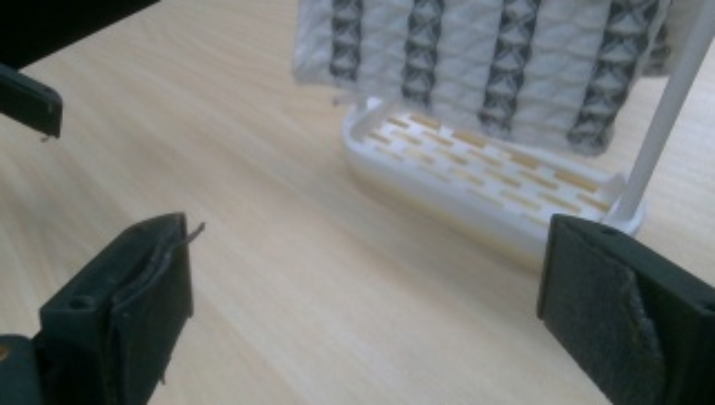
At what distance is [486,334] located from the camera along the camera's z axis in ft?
0.722

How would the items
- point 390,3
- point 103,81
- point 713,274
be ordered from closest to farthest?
1. point 390,3
2. point 713,274
3. point 103,81

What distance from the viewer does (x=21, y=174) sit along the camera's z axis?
0.339m

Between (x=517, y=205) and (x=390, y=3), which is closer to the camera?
(x=390, y=3)

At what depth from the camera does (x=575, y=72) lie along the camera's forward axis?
181 millimetres

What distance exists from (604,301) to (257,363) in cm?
17.2

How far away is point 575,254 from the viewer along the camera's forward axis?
9.0cm

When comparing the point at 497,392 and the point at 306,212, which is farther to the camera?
the point at 306,212

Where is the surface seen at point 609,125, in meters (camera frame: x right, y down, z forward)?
(0.093, -0.029, 0.187)

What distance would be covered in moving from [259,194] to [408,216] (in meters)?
0.094

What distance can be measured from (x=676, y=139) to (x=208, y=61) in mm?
350

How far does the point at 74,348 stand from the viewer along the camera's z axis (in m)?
0.060

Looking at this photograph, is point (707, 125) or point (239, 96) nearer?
point (707, 125)

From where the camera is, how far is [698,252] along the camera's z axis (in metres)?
0.239

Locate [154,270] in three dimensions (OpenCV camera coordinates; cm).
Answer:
(-3.3, 1.1, 7.6)

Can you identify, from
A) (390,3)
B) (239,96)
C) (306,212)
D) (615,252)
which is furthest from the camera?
(239,96)

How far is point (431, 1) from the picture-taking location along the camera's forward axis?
192 mm

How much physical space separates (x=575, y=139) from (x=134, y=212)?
251 millimetres

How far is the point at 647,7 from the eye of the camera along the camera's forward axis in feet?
0.515

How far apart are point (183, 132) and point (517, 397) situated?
278 millimetres

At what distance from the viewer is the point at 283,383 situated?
0.212 metres

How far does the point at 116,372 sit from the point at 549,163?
24.8cm

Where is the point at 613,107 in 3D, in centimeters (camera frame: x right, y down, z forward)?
(9.1, -3.4, 18.1)
